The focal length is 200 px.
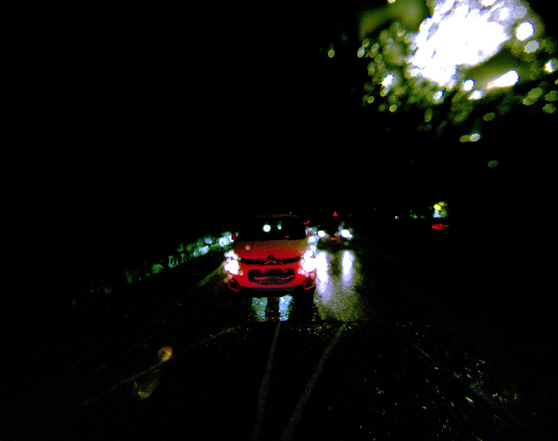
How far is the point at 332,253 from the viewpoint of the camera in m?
11.1

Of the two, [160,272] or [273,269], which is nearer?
[273,269]

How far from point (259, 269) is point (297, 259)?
730 millimetres

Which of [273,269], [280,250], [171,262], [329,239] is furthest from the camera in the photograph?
[329,239]

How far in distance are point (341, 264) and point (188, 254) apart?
538cm

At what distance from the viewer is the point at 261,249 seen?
4.03m

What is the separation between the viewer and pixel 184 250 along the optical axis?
20.5 feet

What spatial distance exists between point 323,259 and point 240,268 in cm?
533

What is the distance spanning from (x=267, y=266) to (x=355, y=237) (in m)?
15.3

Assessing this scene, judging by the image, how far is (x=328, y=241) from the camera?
11.2 metres

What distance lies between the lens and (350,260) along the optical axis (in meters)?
7.92

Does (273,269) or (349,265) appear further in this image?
(349,265)

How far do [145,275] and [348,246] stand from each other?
31.5ft

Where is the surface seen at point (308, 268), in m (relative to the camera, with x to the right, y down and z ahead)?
(0.52, 0.85, 3.61)

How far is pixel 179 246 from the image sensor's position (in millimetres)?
6085

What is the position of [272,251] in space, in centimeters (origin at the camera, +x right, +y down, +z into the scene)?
(-15, 57, 390)

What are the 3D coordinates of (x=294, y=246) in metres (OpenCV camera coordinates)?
(0.30, 0.48, 4.03)

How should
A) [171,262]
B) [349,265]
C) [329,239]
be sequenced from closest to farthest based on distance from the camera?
[171,262] < [349,265] < [329,239]

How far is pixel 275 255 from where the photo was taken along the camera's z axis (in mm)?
3796

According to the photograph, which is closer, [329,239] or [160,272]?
[160,272]

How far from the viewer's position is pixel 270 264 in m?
3.52

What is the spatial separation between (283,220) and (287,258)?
164 cm

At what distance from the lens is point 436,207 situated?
225 ft
